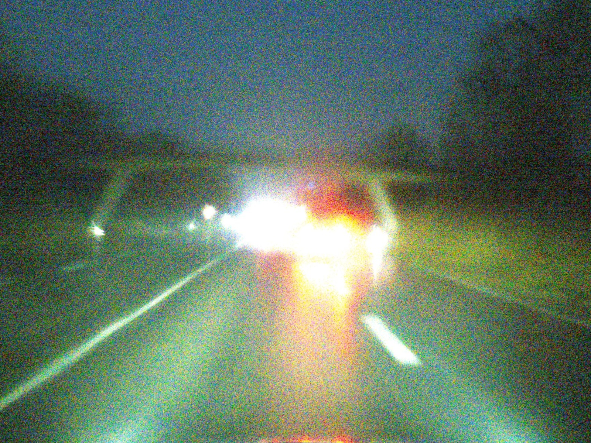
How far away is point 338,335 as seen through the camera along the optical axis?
774cm

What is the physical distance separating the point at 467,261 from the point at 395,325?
17.4m

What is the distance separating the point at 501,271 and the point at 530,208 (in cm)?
843

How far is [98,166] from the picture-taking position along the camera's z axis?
46130 millimetres

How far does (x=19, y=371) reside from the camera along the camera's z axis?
5.95 metres

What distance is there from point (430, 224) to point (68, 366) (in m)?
37.1

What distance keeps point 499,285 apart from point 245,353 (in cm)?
1054

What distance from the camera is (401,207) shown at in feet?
186

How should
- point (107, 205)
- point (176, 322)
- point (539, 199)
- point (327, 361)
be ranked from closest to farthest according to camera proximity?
point (327, 361)
point (176, 322)
point (539, 199)
point (107, 205)

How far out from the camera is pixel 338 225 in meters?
21.6

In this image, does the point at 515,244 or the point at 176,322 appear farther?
the point at 515,244

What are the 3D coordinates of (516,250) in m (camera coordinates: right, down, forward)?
(8.70, 1.10, 23.46)

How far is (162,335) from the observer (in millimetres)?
7764

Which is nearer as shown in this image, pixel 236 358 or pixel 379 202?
pixel 236 358

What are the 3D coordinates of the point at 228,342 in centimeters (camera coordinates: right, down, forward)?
(-84, 143, 744)

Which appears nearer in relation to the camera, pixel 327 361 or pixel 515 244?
pixel 327 361

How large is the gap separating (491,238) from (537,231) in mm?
3117

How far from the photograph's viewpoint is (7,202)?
103ft

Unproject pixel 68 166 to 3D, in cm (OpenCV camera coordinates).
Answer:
(-1753, -403, 4592)

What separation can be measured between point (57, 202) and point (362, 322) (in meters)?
35.8

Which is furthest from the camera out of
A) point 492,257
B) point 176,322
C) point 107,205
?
point 107,205

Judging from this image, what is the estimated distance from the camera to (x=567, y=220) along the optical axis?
22.9m

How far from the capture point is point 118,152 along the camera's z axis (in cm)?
4421
